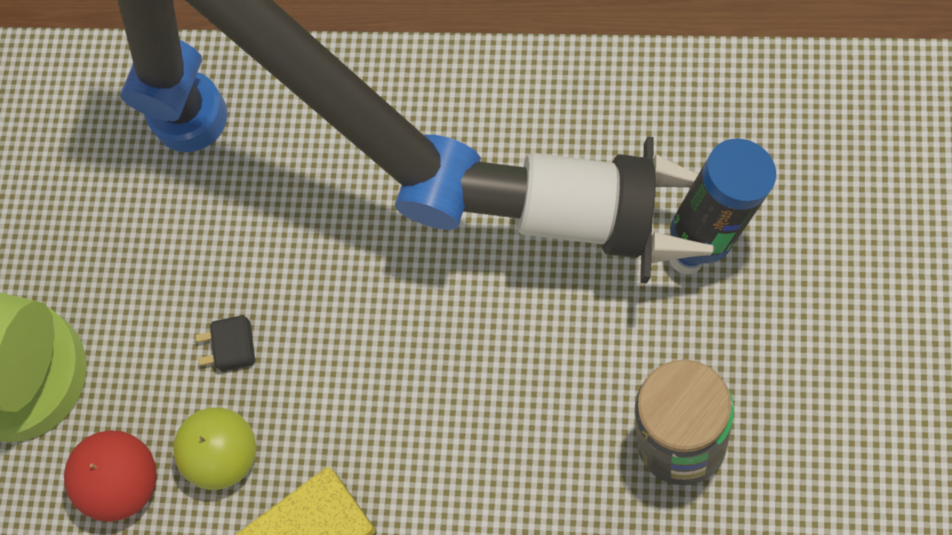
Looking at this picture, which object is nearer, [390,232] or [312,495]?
[312,495]

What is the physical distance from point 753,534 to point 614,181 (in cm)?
31.6

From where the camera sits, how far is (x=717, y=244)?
1218 mm

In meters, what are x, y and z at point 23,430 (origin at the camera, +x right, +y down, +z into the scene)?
(-0.396, 0.143, 1.304)

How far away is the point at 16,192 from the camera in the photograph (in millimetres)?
1416

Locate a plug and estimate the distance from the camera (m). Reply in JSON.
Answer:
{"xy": [229, 343], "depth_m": 1.317}

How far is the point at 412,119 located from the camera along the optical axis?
4.565ft

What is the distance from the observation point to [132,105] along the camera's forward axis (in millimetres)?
1339

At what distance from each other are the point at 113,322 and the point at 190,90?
0.733 ft

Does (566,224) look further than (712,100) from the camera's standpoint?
No

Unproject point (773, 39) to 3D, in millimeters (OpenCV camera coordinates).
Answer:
(274, -211, 1375)

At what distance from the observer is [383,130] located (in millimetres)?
1151

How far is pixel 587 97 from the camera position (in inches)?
54.24

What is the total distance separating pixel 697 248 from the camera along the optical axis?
1.21 metres

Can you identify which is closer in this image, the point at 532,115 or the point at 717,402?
the point at 717,402

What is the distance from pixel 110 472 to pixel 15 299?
163 millimetres

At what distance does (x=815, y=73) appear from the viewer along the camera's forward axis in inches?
53.49

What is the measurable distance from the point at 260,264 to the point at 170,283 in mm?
85
